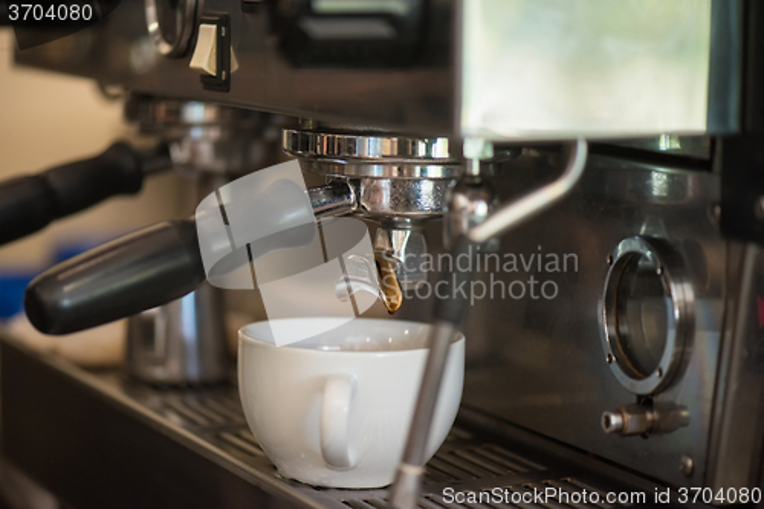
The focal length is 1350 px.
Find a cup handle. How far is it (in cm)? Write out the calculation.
Location: (336, 421)
Endpoints: (336, 468), (338, 375)
Span in pixels = √((338 - 336)² + (468 - 375)²) = 93 px
Physical span ≈ 3.7 cm
Depth = focal length · physical span / span in pixels = 1350 · 3.7 / 93 = 53.7 cm
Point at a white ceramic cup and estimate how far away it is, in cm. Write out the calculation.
Location: (341, 398)
Endpoints: (242, 402), (460, 390)
Span in pixels = √((460 - 242)² + (402 - 390)²) = 218 px
Physical span ≈ 8.9 cm
Depth = focal length · physical span / span in pixels = 1350 · 8.9 / 218 = 55.1 cm
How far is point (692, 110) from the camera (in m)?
0.458
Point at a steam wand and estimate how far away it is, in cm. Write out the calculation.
Location: (460, 306)
Endpoints: (390, 502), (579, 138)
Span in pixels = √((579 - 390)² + (502 - 138)²) = 410 px
Physical span ≈ 13.4 cm
Depth = focal length · physical span / span in pixels = 1350 · 13.4 / 410 = 44.1 cm
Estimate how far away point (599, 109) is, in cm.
44.0
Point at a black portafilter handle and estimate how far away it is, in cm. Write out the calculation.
Location: (116, 278)
Endpoints: (26, 314), (197, 248)
Span in pixels = √((197 - 26)² + (314 - 248)²) = 183 px
Physical span ≈ 6.9 cm
Depth = focal length · physical span / span in pixels = 1350 · 6.9 / 183 = 50.9 cm
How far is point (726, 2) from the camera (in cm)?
46.1
